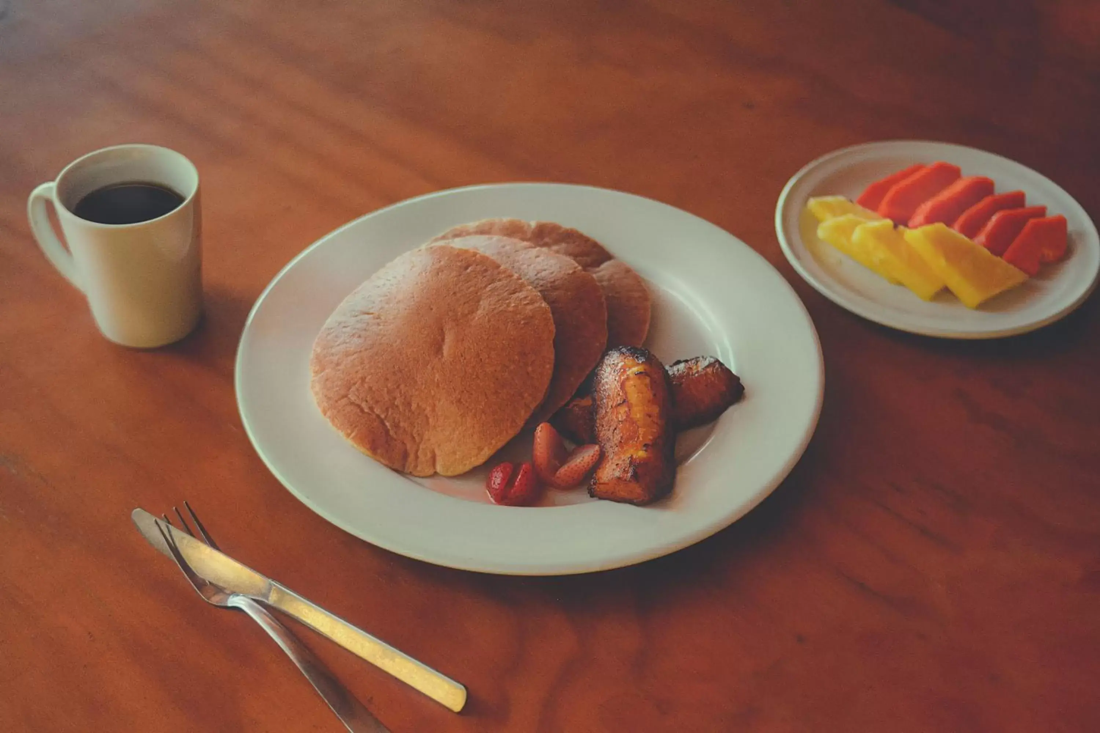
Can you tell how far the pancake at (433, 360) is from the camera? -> Approx. 68.9 centimetres.
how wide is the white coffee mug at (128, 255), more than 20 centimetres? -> No.
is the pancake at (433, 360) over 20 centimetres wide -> No.
